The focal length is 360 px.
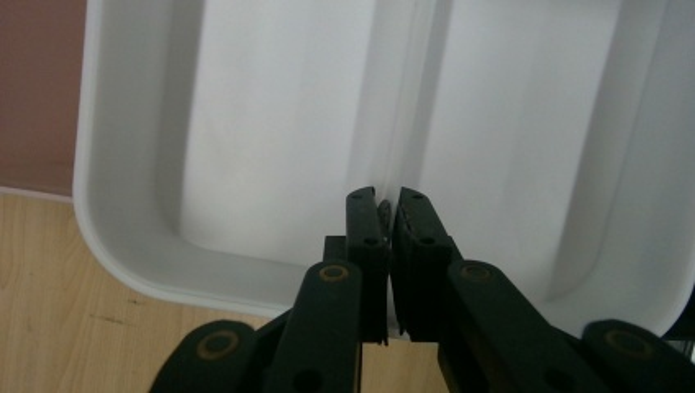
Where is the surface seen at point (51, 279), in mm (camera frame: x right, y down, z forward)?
(-253, 71, 302)

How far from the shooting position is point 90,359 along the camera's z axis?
0.308 m

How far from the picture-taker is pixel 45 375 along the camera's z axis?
0.312 meters

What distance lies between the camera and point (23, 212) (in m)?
0.296

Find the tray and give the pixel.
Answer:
(279, 123)

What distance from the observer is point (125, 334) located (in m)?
0.304

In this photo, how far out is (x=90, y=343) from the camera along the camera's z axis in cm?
30.6

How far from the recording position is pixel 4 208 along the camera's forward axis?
0.297 metres

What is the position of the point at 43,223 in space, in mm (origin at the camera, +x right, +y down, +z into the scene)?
(-256, 23, 297)

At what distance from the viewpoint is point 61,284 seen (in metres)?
0.302

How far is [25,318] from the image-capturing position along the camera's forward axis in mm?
307
